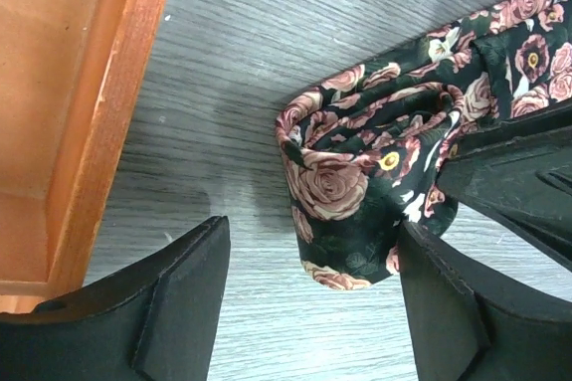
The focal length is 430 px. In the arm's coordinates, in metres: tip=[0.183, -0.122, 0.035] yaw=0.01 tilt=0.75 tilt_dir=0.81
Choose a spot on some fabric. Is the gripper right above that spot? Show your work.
Fabric: at (370, 128)
Spot straight below the gripper: (312, 227)
Gap right in the image ≈ 0.032 m
Gap up in the image ≈ 0.029 m
Image right, in the arm's axes = (cos(yaw), sin(yaw)) = (cos(0.01), sin(0.01)) = (1.000, 0.010)
Image up, in the arm's axes = (-sin(yaw), cos(yaw)) = (-0.010, 1.000)
Move = gap right × image right + gap up × image up = 0.032 × (1.000, 0.010) + 0.029 × (-0.010, 1.000) = (0.032, 0.029) m
New position = tip + move = (0.183, -0.122) + (0.032, 0.029) = (0.215, -0.093) m
Length of the move = √(0.032² + 0.029²) = 0.043 m
Lined up (within 0.02 m)? 0.043 ≥ 0.02, so no
